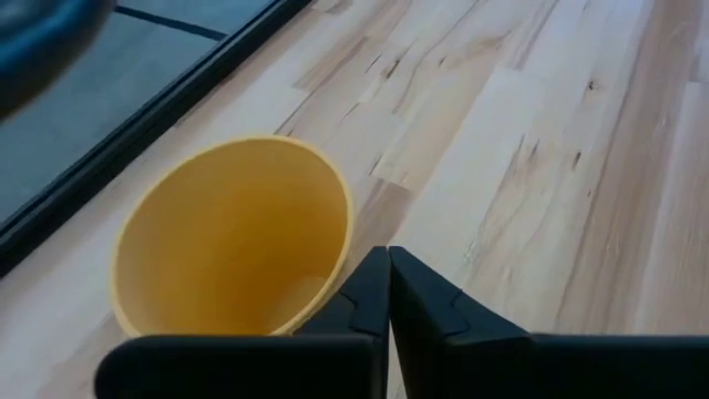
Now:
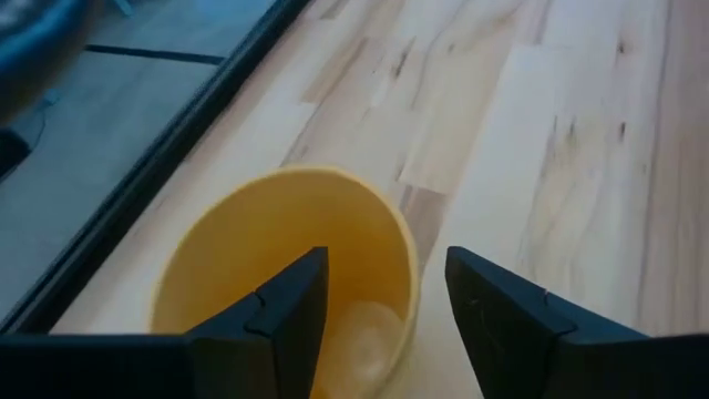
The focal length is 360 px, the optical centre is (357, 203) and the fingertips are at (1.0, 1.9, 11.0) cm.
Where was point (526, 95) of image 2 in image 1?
[500, 114]
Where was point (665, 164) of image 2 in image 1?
[606, 193]
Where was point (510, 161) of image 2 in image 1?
[474, 171]
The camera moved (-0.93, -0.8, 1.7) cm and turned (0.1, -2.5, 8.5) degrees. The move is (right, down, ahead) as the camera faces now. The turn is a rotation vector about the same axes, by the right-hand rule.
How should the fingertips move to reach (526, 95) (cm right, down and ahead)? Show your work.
Match in image 1: (500, 114)
Lens distortion: small
Without the rotation = (500, 114) rotated by (-0.1, 2.5, -8.5) degrees = (503, 91)
Disparity in x = 503 - 526 = -23 px
Pixels from centre = 503 - 357 = 146 px
Depth = (focal length * move right - pixels from centre * move ahead) / disparity = (360 * (-0.93) - 146 * 1.7) / (-23) = (-334.8 - 248.2) / (-23) = -583 / (-23) = 25.3 cm
Right of the camera ~ 12.0 cm
Down from the camera ~ -7.7 cm
Offset = (right, down, depth) - fingertips = (12.0, -7.7, 25.3) - (1.0, 1.9, 11.0) = (11.0, -9.6, 14.3) cm
Between the fingers? no
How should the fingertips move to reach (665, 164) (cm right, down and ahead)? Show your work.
Match in image 1: (606, 193)
Lens distortion: small
Without the rotation = (606, 193) rotated by (-0.1, 2.5, -8.5) degrees = (626, 154)
Disparity in x = 626 - 665 = -39 px
Pixels from centre = 626 - 357 = 269 px
Depth = (focal length * move right - pixels from centre * move ahead) / disparity = (360 * (-0.93) - 269 * 1.7) / (-39) = (-334.8 - 457.3) / (-39) = -792.1 / (-39) = 20.3 cm
Right of the camera ~ 17.6 cm
Down from the camera ~ -2.2 cm
Offset = (right, down, depth) - fingertips = (17.6, -2.2, 20.3) - (1.0, 1.9, 11.0) = (16.6, -4.1, 9.3) cm
Between the fingers? no
